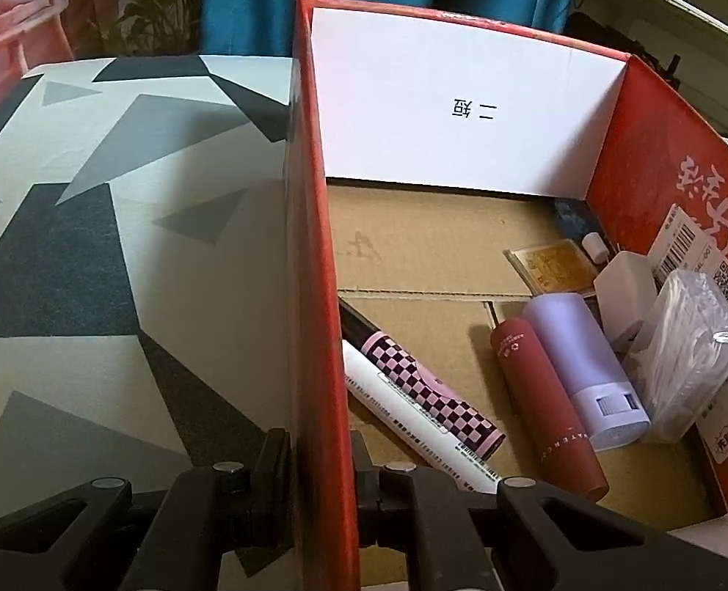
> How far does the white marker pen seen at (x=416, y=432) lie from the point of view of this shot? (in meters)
The depth is 0.203 m.
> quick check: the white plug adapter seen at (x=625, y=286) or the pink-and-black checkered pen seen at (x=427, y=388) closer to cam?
I'd say the pink-and-black checkered pen.
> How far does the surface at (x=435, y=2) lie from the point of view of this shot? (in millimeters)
Roughly 642 mm from the viewpoint.
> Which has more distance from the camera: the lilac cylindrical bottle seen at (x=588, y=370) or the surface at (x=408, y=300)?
The surface at (x=408, y=300) sits farther back.
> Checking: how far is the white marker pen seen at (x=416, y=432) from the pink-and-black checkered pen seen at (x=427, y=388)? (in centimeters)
Straight line: 2.4 cm.
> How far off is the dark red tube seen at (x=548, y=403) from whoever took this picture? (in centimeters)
About 22.5 cm from the camera.
